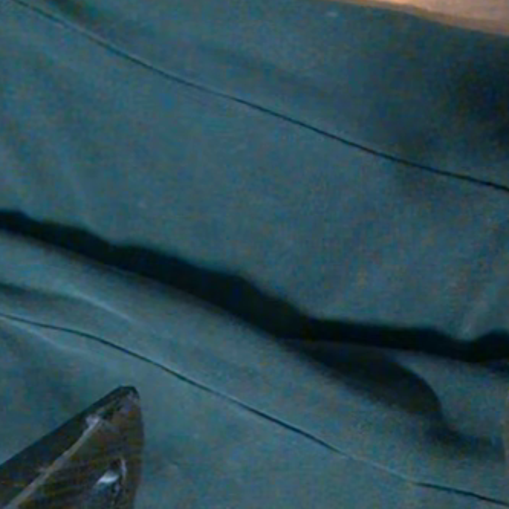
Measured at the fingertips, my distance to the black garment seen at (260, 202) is 0.126 meters.
